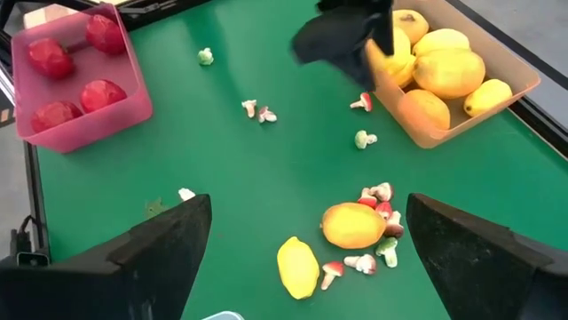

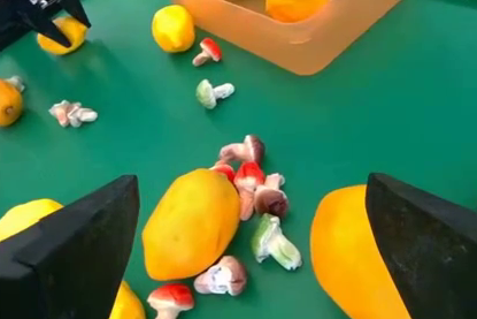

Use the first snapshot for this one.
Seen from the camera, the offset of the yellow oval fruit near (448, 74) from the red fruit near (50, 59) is 658 mm right, 57 mm down and 101 mm back.
